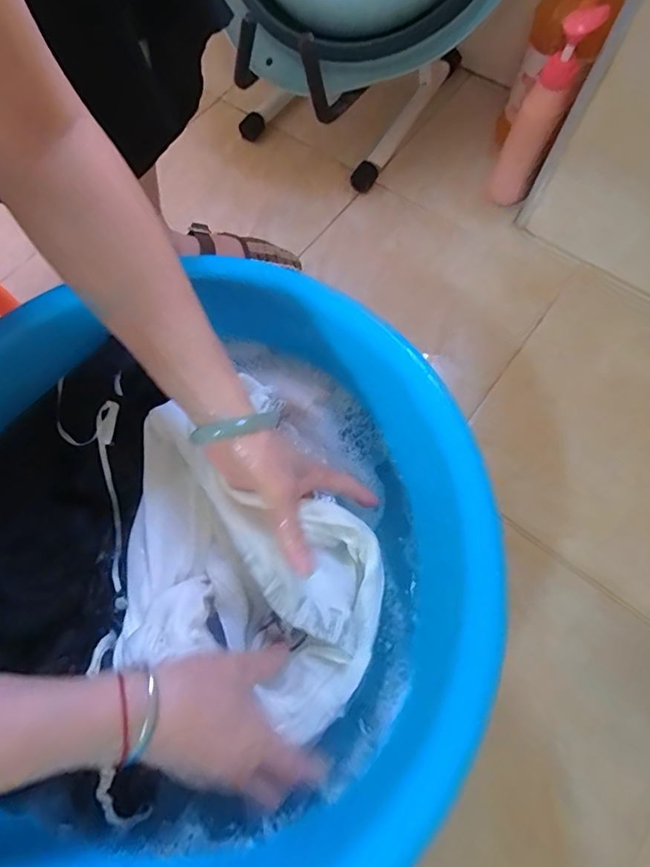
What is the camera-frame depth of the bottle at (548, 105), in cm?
61.8
